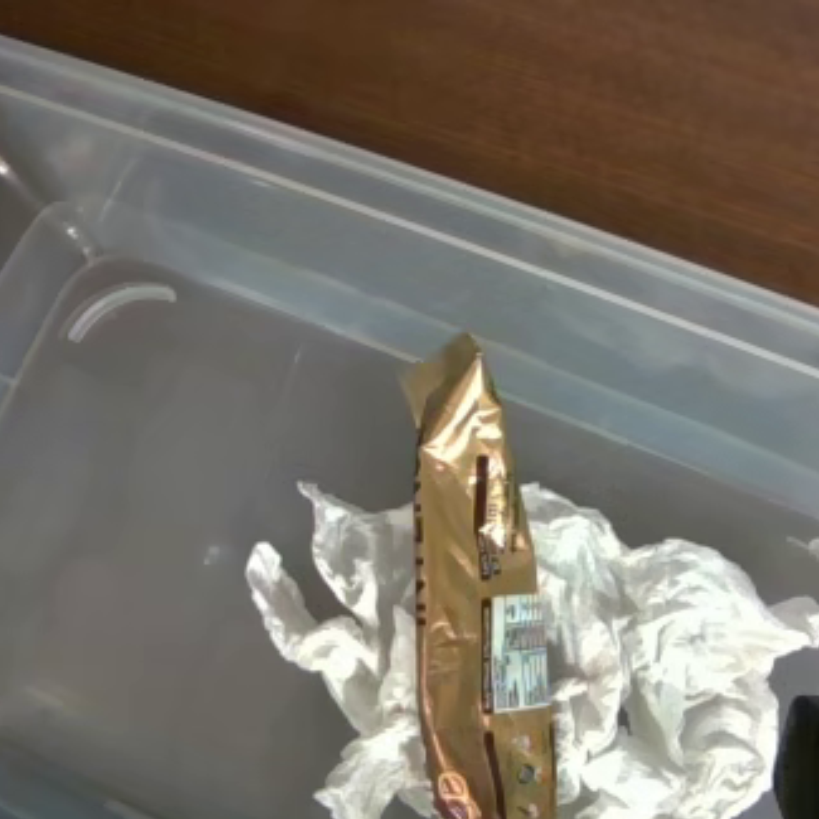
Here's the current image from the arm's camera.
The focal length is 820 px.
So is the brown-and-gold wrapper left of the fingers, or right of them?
Right

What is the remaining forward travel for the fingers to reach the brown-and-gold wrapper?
Approx. 4.0 inches

